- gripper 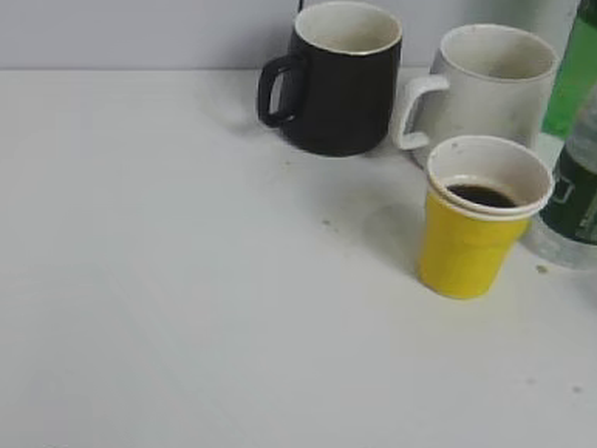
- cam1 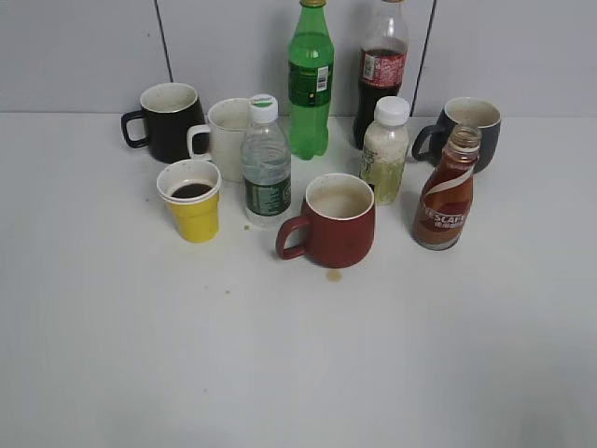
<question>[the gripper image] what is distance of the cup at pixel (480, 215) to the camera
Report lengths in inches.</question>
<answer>17.3 in.</answer>
